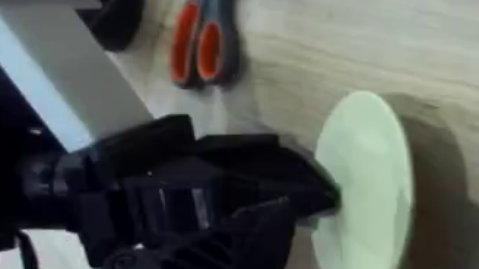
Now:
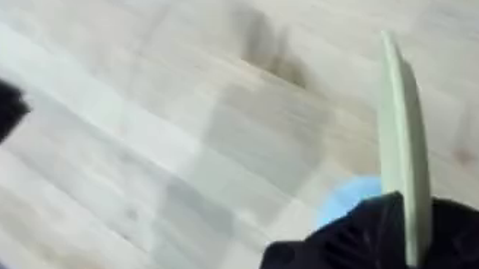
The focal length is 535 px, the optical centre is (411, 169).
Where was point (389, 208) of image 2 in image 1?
on the gripper
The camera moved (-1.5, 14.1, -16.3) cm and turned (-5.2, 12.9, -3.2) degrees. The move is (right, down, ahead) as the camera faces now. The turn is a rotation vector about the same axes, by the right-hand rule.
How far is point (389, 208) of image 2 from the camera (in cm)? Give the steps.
Match in image 1: it moves with the camera, so can't triangulate
Depth ≈ 16.8 cm
